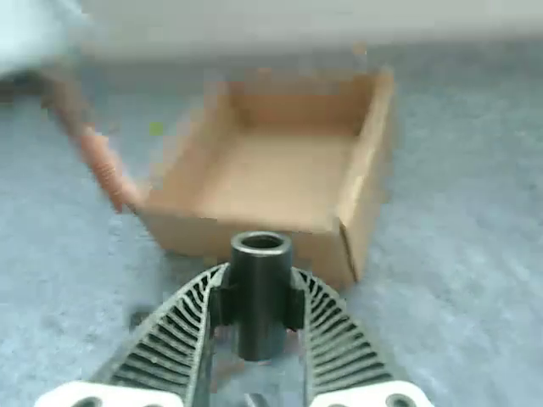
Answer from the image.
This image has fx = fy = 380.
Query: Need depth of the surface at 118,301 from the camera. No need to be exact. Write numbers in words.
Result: two hundred sixty-four millimetres
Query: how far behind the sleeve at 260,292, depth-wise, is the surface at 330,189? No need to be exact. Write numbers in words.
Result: one hundred seventy-three millimetres
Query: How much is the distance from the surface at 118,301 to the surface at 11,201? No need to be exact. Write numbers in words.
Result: two hundred twenty-seven millimetres
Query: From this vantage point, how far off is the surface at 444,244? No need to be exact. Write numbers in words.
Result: two hundred twenty-nine millimetres
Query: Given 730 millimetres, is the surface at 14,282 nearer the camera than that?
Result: yep
